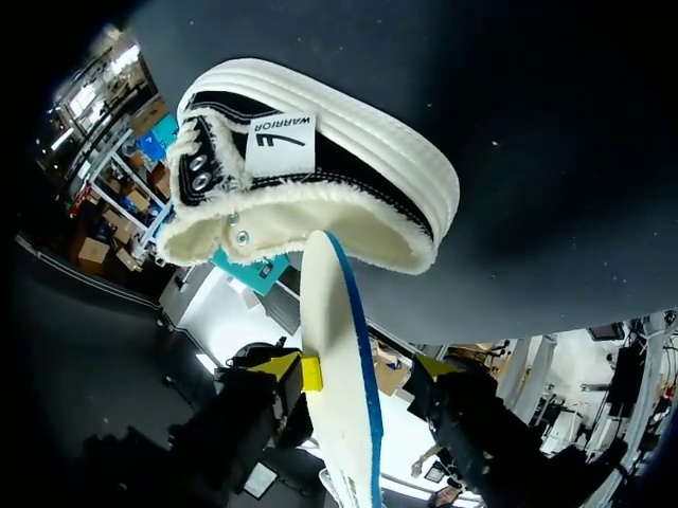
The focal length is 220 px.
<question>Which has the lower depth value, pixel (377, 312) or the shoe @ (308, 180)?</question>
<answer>The shoe @ (308, 180).</answer>
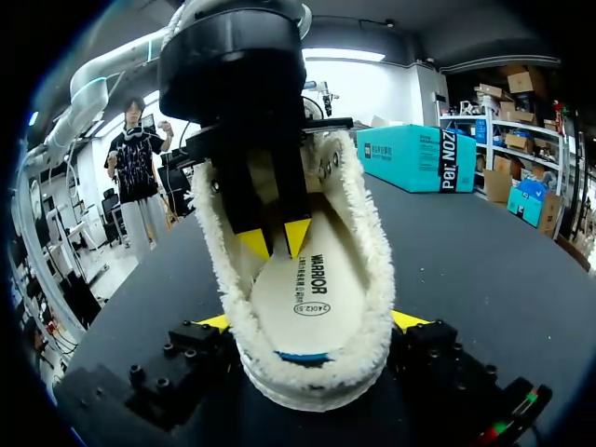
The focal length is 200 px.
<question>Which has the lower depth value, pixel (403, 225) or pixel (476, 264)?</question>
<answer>Pixel (476, 264).</answer>
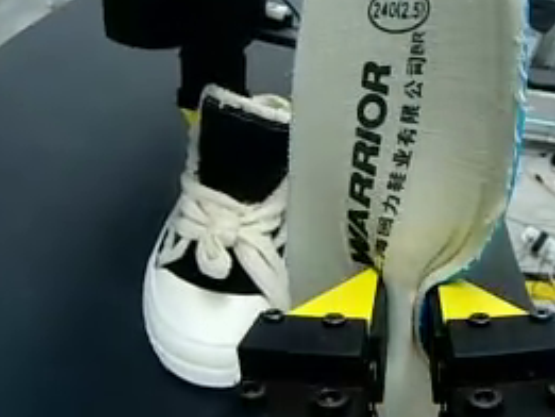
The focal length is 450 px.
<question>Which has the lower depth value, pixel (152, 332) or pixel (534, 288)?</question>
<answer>Pixel (152, 332).</answer>
